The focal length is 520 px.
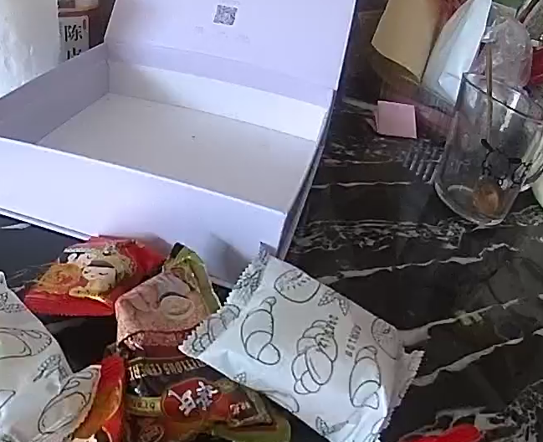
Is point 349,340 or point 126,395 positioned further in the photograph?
point 349,340

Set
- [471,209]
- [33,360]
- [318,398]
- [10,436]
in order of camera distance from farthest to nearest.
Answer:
[471,209] → [318,398] → [33,360] → [10,436]

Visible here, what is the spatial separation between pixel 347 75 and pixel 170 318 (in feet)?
1.703

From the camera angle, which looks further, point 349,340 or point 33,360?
point 349,340

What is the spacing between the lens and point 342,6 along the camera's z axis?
0.443 metres

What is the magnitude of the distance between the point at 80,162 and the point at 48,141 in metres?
0.145

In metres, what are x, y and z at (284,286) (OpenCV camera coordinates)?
(0.006, 0.029, 0.231)

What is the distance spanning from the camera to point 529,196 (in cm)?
51.6

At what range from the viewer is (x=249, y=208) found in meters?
0.265

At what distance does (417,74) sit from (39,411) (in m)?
0.561

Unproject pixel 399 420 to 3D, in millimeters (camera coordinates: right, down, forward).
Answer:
(70, 97, 245)

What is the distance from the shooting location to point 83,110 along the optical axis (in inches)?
17.61

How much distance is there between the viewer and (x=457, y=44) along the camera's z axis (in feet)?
1.679

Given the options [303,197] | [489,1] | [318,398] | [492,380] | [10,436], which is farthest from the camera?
[489,1]

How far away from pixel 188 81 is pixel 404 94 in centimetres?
25.6

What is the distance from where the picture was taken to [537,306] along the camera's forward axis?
358 mm

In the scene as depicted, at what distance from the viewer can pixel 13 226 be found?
0.301 meters

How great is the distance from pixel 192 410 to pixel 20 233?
0.180 metres

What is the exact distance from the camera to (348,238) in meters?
0.365

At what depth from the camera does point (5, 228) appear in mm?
300

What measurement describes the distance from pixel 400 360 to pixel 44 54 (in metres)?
0.358

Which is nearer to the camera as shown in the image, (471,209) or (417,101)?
(471,209)

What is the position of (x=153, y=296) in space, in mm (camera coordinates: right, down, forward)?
(-52, 33, 219)
